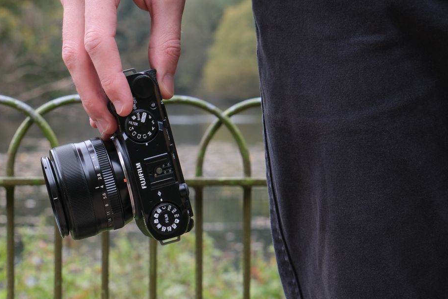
- Report the depth value at the camera top plate. Measure in m.
- The camera top plate sits about 0.524m away.
- width of the black mirrorless camera near (x=123, y=174)? Measure in m.
- 0.098m
- Along its longest axis, how long is the lens focus ring near (x=75, y=189)? Measure in m.
- It's 0.059m long.
- Give me the width of the camera lens, please. Measure in m.
- I'd estimate 0.059m.
- longest dimension the camera top plate
Measure in m.
- close to 0.112m
- What's the depth of the camera lens in this frame? Measure in m.
- 0.531m, roughly.
